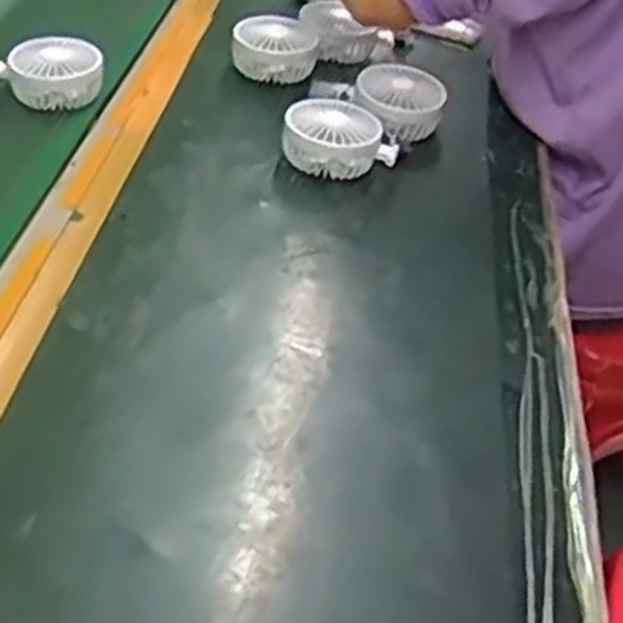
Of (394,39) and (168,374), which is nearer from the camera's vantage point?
(168,374)

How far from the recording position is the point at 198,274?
713 mm

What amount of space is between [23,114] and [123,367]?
361mm

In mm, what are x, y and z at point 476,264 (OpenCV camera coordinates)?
(135, -39, 782)

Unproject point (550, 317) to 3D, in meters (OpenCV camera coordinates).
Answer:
(0.183, 0.004, 0.737)

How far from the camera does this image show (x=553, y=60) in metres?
0.88

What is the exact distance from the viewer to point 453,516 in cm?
59.1

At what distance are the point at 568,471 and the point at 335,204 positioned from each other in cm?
30.4

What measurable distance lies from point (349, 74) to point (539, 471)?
0.51 m

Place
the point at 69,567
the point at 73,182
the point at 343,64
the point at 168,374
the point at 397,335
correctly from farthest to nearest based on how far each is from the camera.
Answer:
the point at 343,64, the point at 73,182, the point at 397,335, the point at 168,374, the point at 69,567

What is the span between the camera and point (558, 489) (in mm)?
616

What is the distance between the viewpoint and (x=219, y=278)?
715mm

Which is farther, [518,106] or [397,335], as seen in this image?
[518,106]

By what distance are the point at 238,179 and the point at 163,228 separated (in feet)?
0.33

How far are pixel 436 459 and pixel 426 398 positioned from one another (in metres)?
0.05

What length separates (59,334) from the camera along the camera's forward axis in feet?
2.15

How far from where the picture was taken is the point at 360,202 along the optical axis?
0.83 m

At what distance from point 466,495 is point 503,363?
12.6cm

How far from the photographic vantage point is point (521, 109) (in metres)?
0.95

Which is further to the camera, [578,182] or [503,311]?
[578,182]

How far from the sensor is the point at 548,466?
24.81 inches

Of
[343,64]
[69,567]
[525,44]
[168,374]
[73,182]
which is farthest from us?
[343,64]

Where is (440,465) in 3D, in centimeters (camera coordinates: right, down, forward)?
(8.2, 9.7, 62.1)
